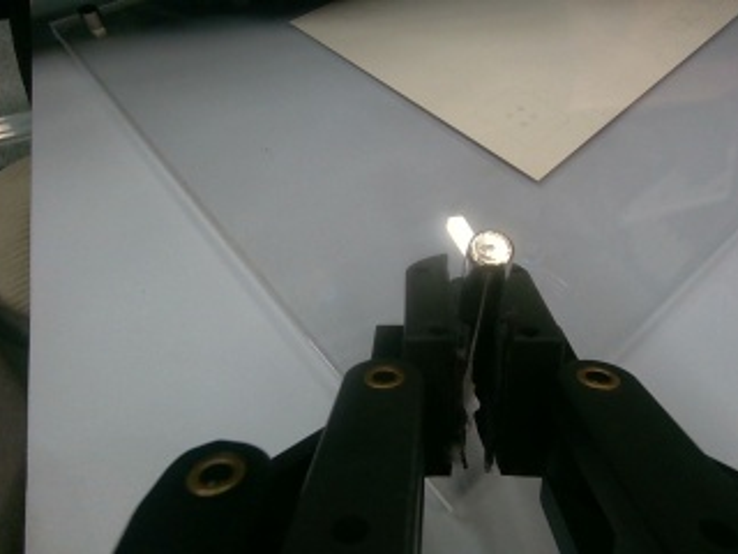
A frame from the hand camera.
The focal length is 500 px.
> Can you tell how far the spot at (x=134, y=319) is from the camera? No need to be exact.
Estimated at 14 cm.
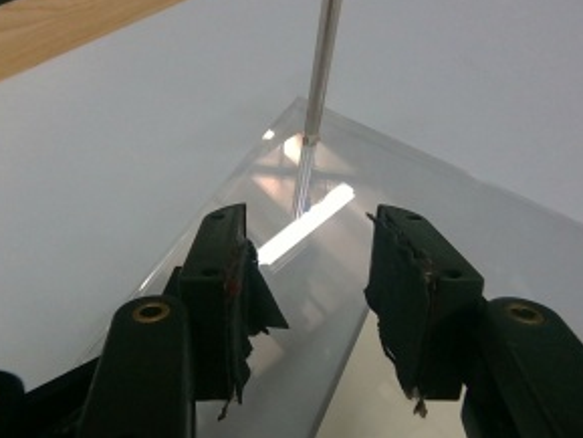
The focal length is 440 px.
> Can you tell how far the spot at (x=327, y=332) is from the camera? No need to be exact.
Estimated at 14 cm.
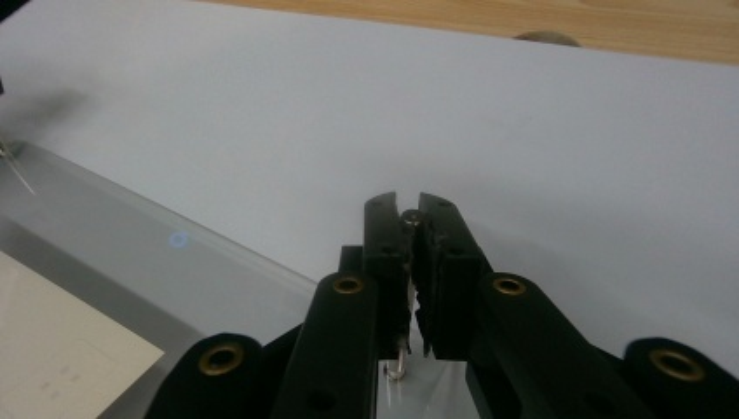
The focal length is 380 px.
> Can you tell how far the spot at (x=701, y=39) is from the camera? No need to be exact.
Estimated at 20 cm.
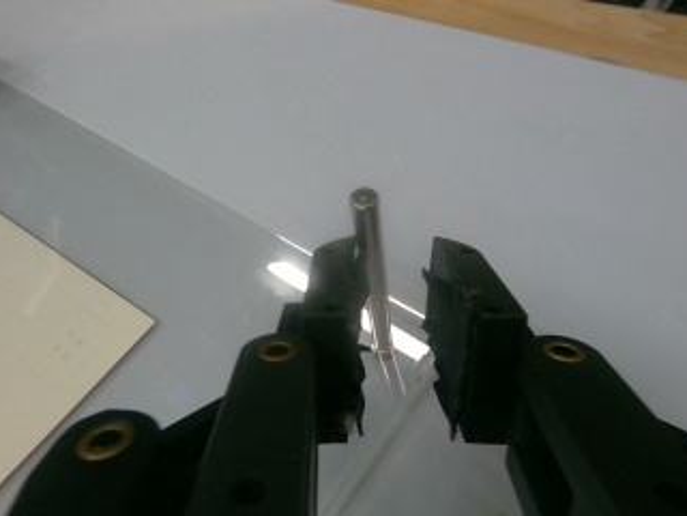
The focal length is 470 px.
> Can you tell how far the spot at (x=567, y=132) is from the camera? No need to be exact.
Estimated at 20 cm.
